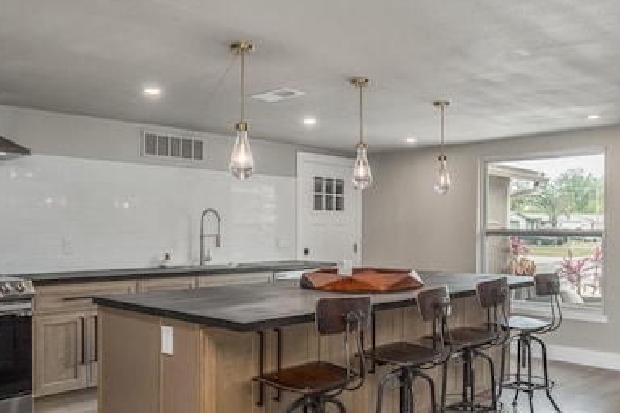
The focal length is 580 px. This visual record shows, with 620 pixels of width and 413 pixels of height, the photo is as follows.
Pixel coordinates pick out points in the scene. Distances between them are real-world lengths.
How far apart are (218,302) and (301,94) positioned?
1.91m

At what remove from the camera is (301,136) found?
627cm

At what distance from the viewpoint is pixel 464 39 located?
305 centimetres

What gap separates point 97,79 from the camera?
4.02 metres

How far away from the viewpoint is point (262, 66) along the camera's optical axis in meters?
3.62

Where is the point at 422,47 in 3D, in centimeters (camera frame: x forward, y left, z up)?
(319, -62, 87)

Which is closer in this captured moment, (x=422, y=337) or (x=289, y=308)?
(x=289, y=308)

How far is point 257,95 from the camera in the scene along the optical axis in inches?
173

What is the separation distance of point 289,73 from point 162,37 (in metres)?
0.90

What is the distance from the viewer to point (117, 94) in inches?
175

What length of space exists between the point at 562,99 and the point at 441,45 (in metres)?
1.69

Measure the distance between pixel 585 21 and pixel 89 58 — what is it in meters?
2.71

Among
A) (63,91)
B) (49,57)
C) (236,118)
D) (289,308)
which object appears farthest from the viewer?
(236,118)

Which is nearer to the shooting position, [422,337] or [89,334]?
[422,337]

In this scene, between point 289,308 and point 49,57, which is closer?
point 289,308

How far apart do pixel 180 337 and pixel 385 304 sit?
1042 millimetres

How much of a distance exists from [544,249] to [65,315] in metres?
4.67

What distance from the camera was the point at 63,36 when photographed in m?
3.13

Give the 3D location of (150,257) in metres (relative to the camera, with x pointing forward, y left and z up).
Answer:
(5.67, 1.51, -0.49)

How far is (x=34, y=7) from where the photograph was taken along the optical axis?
8.97 ft

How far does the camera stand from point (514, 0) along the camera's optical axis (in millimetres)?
2529

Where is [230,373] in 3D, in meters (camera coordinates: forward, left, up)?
(2.72, 0.37, -0.78)

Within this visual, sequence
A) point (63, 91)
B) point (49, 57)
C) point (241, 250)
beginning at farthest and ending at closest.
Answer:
point (241, 250) > point (63, 91) > point (49, 57)
